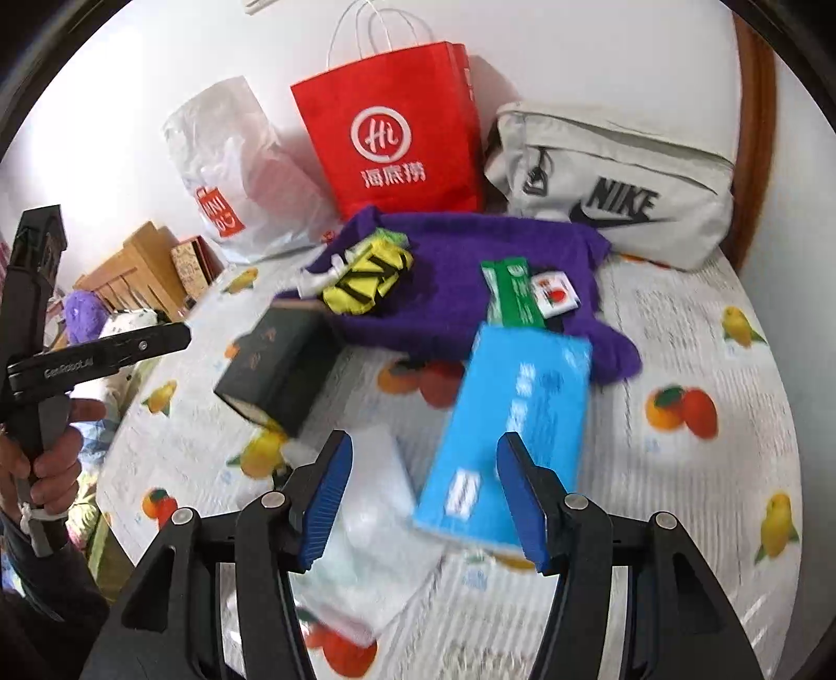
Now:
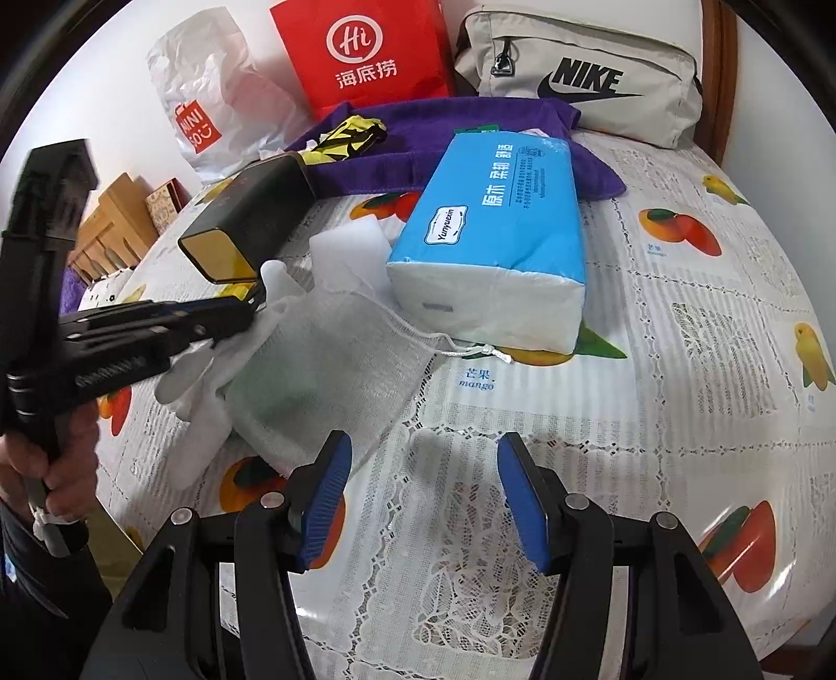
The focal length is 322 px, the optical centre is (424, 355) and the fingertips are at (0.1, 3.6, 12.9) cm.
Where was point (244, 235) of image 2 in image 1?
[277, 407]
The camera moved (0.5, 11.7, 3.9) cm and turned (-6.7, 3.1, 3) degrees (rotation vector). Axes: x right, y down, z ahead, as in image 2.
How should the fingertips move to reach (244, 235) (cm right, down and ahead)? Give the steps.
Same point in image 1: (277, 407)
Lens distortion: too large to triangulate
Depth by eye ≈ 21.1 cm
Right of the camera ≈ -14.1 cm
Down from the camera ≈ -9.4 cm
From the fingertips = (right, down, depth) - fingertips = (-14.1, -9.4, 21.1) - (0.1, 3.6, 12.9) = (-14.2, -13.0, 8.2) cm
Between the fingers? no
